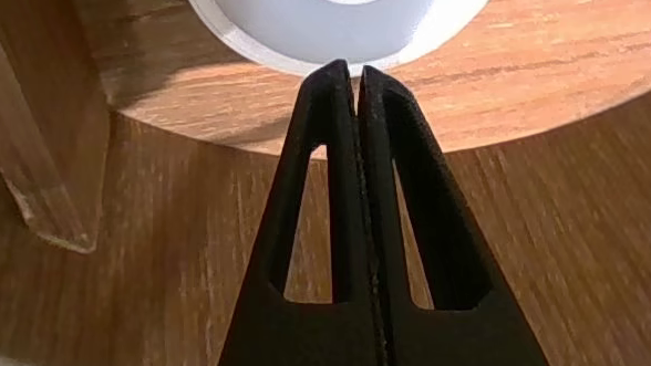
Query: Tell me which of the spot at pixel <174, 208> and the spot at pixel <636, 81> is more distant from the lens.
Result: the spot at pixel <636, 81>
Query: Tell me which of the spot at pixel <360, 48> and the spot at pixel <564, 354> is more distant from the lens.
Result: the spot at pixel <564, 354>
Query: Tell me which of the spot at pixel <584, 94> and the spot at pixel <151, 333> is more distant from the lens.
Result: the spot at pixel <584, 94>
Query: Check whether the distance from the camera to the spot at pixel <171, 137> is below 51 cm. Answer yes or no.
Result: yes
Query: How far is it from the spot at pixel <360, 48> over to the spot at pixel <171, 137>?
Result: about 10.3 cm
